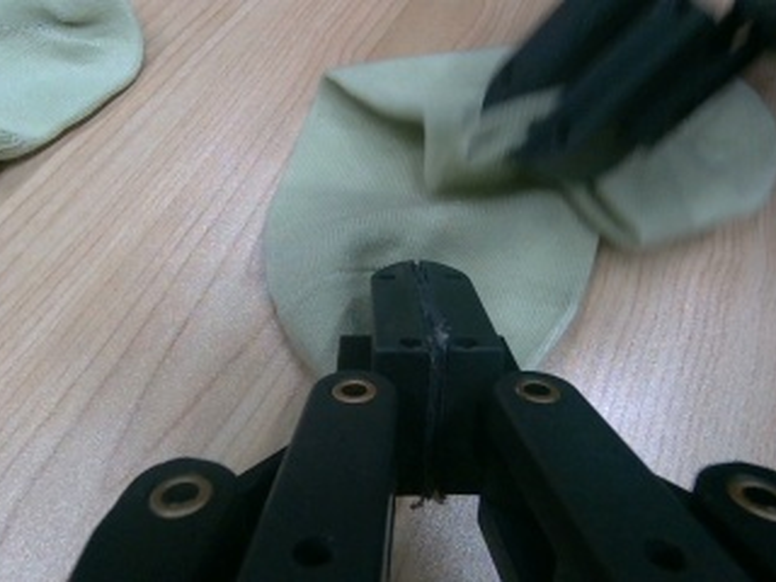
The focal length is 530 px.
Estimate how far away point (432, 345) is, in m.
0.08
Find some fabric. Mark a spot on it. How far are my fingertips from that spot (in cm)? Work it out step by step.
Where the fingertips would meet: at (411, 326), depth ≈ 11.4 cm
Fabric: at (398, 190), depth ≈ 11.6 cm
Forward = object depth - fingertip depth = 11.6 - 11.4 = 0.2 cm
Right of the fingertips ≈ -0.2 cm
Down from the fingertips ≈ -3.0 cm
Total distance = √(forward² + right² + down²) = √(0.2² + (-0.2)² + (-3.0)²) = 3.0 cm
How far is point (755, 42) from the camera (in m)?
0.09
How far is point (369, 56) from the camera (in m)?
0.16
